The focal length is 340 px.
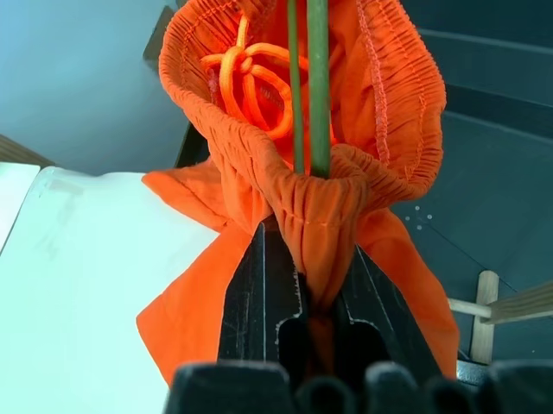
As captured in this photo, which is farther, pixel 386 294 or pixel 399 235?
pixel 399 235

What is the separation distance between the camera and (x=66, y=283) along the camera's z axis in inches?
14.38

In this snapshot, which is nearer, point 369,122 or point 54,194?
point 369,122

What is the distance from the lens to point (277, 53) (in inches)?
4.84

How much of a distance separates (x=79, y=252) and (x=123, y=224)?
6.2 cm

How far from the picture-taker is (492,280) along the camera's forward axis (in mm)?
830

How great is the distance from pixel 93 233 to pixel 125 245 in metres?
0.053

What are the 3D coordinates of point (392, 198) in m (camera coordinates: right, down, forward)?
(0.031, -0.002, 0.087)

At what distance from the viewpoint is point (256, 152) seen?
0.243 feet

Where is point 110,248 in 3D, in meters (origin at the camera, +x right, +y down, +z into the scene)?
(-0.173, 0.047, 0.365)

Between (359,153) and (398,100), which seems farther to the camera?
(398,100)

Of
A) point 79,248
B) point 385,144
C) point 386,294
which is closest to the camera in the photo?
point 386,294

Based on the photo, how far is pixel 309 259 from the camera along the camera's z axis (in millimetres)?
63

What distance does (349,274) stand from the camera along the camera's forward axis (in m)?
0.065

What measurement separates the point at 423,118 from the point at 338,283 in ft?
0.231

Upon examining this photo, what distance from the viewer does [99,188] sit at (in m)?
0.412

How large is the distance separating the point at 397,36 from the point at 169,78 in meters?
0.078

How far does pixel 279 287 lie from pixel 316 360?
16 millimetres

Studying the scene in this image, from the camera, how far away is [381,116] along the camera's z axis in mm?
118

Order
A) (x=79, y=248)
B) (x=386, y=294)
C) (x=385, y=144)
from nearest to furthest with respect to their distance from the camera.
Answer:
(x=386, y=294) < (x=385, y=144) < (x=79, y=248)

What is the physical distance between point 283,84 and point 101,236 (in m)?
0.328

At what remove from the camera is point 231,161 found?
0.095 meters

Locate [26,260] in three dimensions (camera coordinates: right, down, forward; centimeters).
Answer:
(-28.9, 6.5, 40.1)
